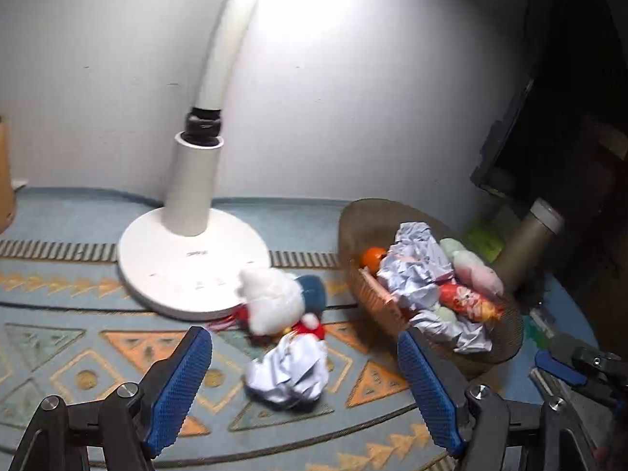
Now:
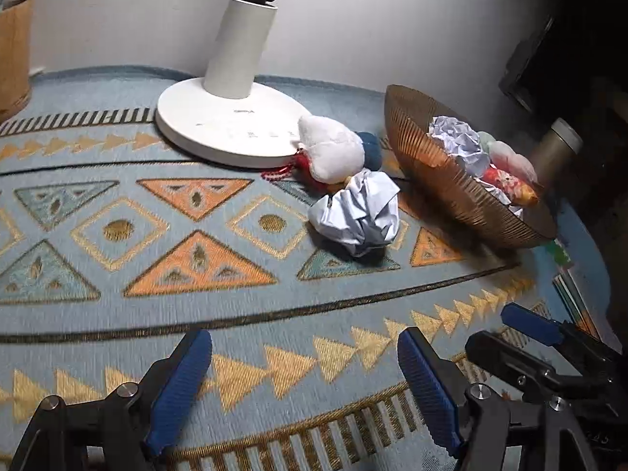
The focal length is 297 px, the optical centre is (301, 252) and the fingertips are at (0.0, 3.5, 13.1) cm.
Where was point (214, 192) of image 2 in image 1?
[164, 345]
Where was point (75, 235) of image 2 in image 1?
[54, 379]
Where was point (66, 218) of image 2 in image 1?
[46, 362]
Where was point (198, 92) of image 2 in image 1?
[157, 230]
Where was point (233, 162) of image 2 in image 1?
[181, 315]
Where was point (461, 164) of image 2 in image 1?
[404, 304]
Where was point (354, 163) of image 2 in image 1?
[291, 317]
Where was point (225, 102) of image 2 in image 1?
[181, 242]
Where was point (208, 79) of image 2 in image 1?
[166, 215]
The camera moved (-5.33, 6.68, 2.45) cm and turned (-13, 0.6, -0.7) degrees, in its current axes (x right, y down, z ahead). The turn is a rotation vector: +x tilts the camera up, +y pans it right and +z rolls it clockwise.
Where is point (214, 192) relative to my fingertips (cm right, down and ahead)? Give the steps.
Match in image 1: (164, 345)
Lens distortion: too large to triangulate
Estimated depth ~ 19.8 cm
Right of the camera ~ -6.1 cm
Down from the camera ~ -4.2 cm
From the fingertips = (right, down, depth) - fingertips = (-6.1, -4.2, 19.8) - (0.0, 3.5, 13.1) = (-6.1, -7.7, 6.7) cm
Would the fingertips close on that exact spot? no
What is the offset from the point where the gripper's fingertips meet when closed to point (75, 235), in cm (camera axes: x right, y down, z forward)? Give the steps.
Match in image 1: (54, 379)
Lens distortion: too large to triangulate
Estimated depth ~ 13.7 cm
Right of the camera ~ -13.3 cm
Down from the camera ~ -1.0 cm
From the fingertips = (right, down, depth) - fingertips = (-13.3, -1.0, 13.7) - (0.0, 3.5, 13.1) = (-13.3, -4.5, 0.6) cm
Would the fingertips close on that exact spot? no
